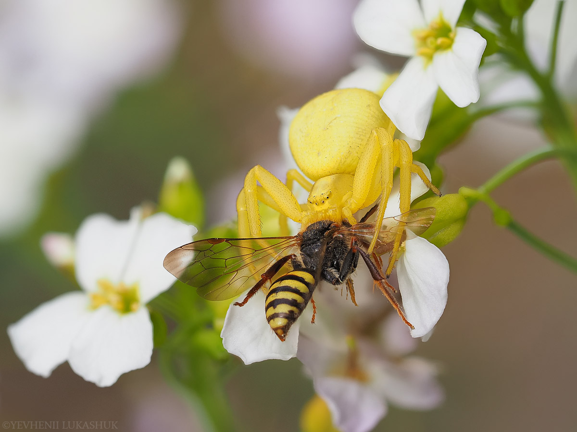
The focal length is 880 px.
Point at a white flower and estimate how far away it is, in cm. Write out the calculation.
Pixel: (412, 290)
Opposite edges: (225, 347), (444, 257)
Size in the image = √((444 − 225)² + (347 − 257)²) = 237 px
Actual size ≈ 1.3 cm
Distance from the camera = focal length × actual size / size in the image = 880 × 1.3 / 237 = 4.8 cm
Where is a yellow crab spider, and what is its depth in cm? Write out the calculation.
Pixel: (335, 166)
Opposite edges: (238, 218), (394, 132)
Size in the image = √((394 − 238)² + (218 − 132)²) = 178 px
Actual size ≈ 1.0 cm
Distance from the camera = focal length × actual size / size in the image = 880 × 1.0 / 178 = 4.9 cm
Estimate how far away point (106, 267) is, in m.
0.06
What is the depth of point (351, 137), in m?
0.05
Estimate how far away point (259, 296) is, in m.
0.05
